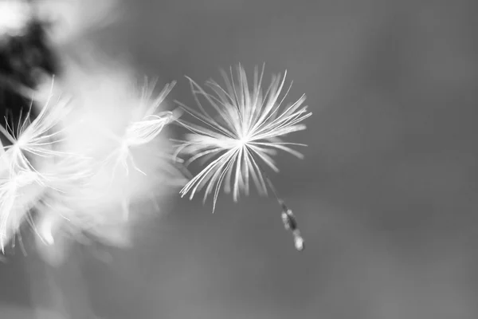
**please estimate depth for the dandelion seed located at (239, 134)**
The dandelion seed located at (239, 134) has a depth from the camera of 6.6 centimeters.

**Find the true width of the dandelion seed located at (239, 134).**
The physical width of the dandelion seed located at (239, 134) comes out to 1.4 centimeters.

